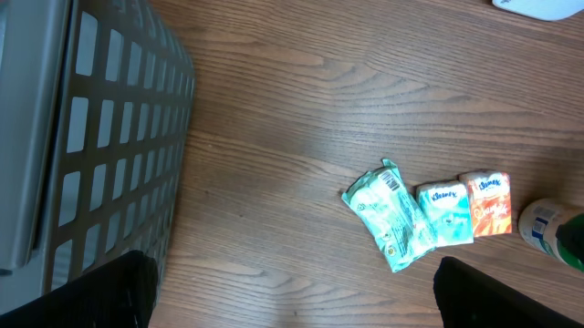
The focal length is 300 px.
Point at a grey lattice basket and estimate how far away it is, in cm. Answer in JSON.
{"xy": [116, 133], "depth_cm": 17.1}
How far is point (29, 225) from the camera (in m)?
0.100
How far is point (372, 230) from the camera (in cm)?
36.6
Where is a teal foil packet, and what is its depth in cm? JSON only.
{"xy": [378, 199], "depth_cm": 35.7}
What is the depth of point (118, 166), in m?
0.180
